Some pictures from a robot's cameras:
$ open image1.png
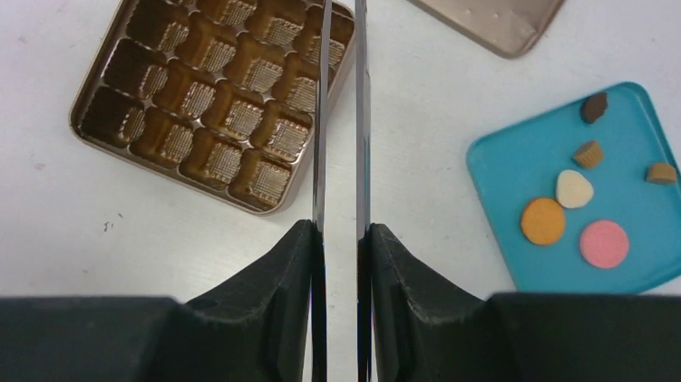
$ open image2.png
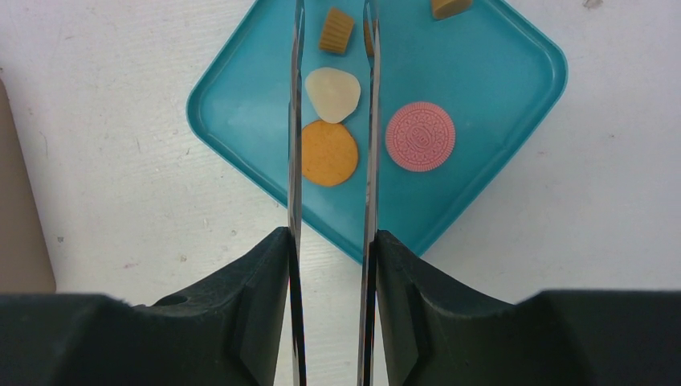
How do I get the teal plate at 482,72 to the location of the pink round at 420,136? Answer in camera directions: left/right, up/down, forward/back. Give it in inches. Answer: Left by 1.6 inches, down by 1.6 inches, forward by 0.0 inches
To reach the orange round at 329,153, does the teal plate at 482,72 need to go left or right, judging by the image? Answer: Left
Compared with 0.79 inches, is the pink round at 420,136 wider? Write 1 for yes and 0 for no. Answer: 1
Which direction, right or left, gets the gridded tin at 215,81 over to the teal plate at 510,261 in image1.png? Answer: Right
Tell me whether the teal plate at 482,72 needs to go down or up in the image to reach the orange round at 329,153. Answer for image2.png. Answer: Down
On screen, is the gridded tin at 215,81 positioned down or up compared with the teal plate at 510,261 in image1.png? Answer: Up
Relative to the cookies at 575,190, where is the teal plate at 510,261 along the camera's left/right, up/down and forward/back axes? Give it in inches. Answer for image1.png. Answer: Left by 2.1 inches, down by 2.7 inches, forward by 0.5 inches
